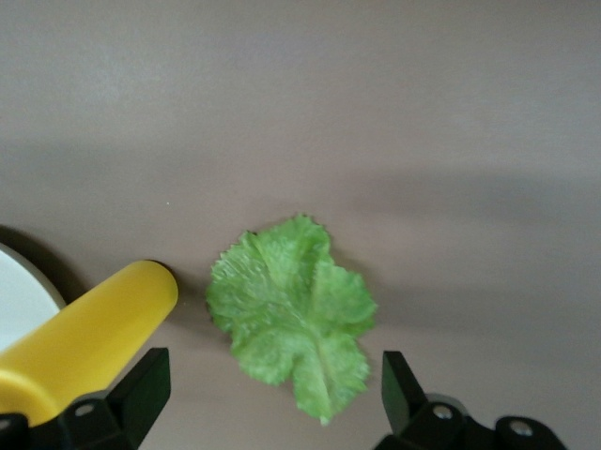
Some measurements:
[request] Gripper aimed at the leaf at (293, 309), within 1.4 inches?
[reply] Yes
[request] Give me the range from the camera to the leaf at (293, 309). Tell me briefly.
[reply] Close to 10.6 inches.
